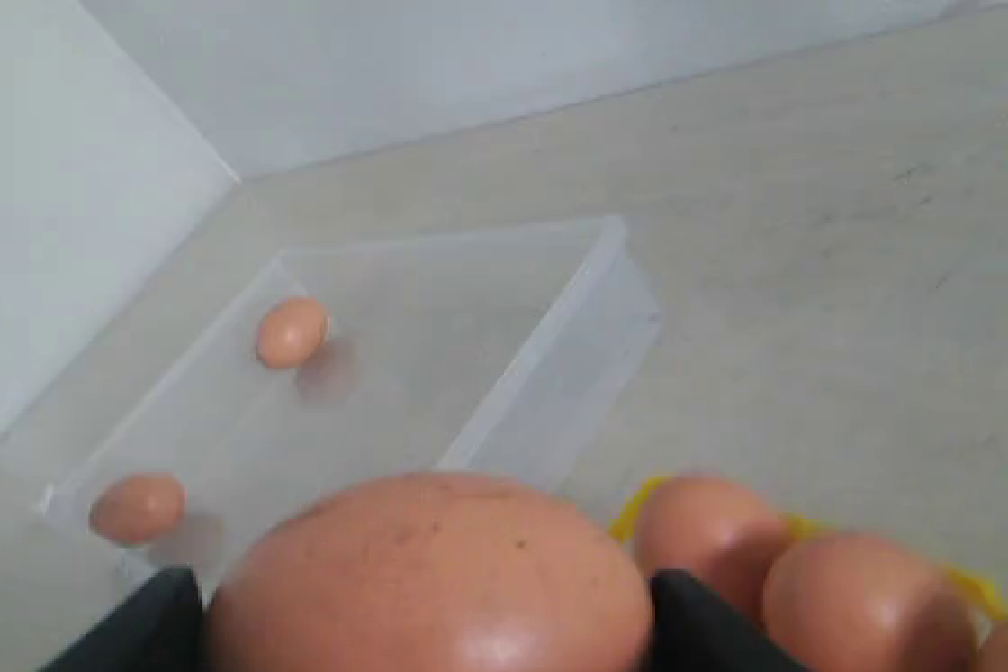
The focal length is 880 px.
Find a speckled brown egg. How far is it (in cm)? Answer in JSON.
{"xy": [290, 334], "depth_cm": 58.3}
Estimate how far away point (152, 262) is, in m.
1.011
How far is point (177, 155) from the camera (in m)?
1.020
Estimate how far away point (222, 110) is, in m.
0.922
